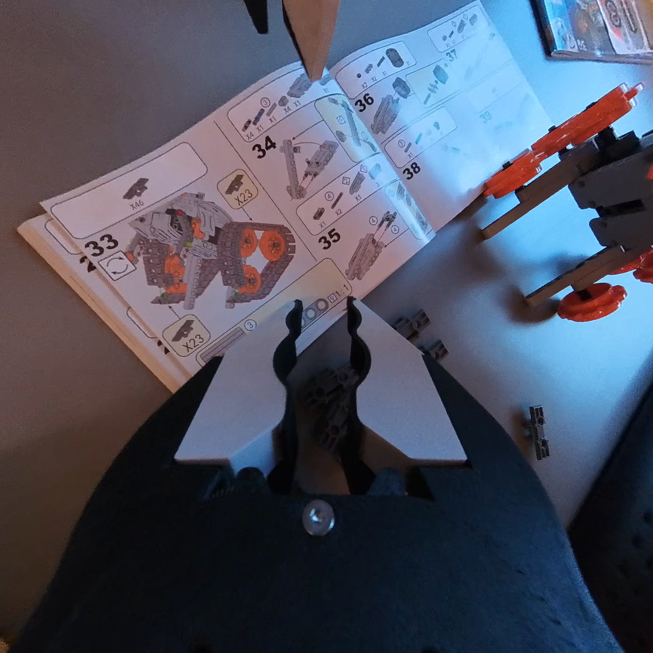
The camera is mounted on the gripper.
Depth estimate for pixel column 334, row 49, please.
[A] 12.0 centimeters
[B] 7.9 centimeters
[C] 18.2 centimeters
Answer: C
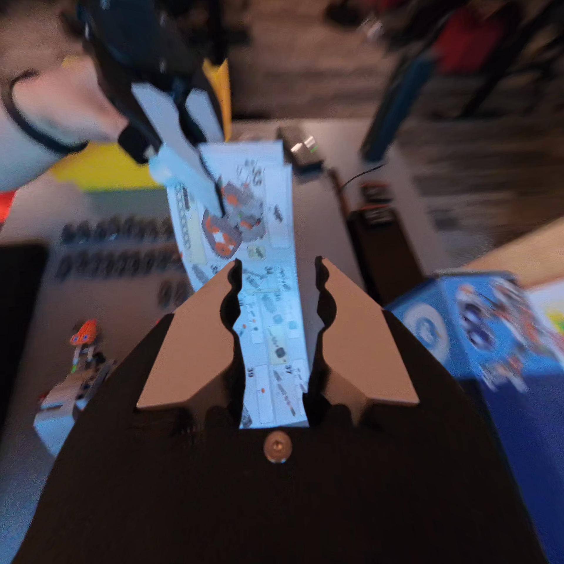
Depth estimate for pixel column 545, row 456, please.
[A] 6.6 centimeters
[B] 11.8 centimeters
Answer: B
